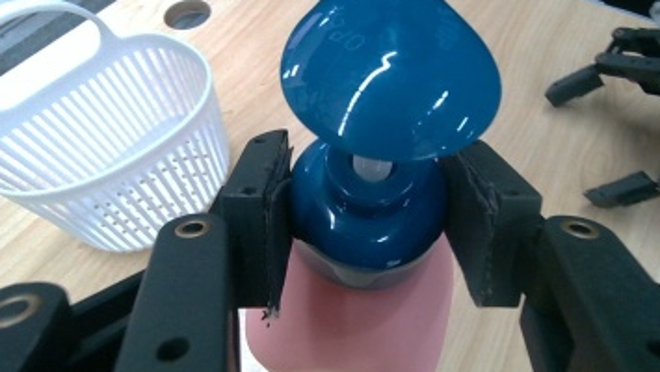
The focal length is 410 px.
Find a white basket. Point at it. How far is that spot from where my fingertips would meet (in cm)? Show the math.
Where the fingertips would meet: at (374, 176), depth ≈ 11.2 cm
White basket: at (105, 153), depth ≈ 30.4 cm
Forward = object depth - fingertip depth = 30.4 - 11.2 = 19.2 cm
Right of the fingertips ≈ -18.6 cm
Down from the fingertips ≈ -1.4 cm
Straight-line distance = sqrt(forward^2 + right^2 + down^2) = sqrt(19.2^2 + (-18.6)^2 + (-1.4)^2) = 26.8 cm
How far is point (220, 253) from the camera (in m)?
0.068
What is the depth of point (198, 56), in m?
0.258
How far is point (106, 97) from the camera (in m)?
0.282
